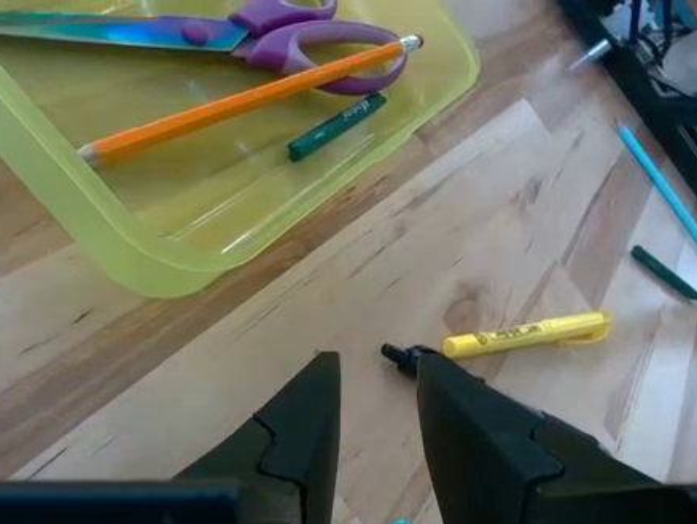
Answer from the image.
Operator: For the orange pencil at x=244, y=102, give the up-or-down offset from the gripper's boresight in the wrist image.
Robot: Up 5.6 centimeters
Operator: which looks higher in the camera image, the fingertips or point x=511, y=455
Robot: The fingertips
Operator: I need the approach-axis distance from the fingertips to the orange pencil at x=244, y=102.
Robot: Around 10.4 centimeters
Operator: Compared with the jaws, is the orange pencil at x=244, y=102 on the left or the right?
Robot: Left
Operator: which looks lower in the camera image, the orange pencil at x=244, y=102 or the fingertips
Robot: The fingertips
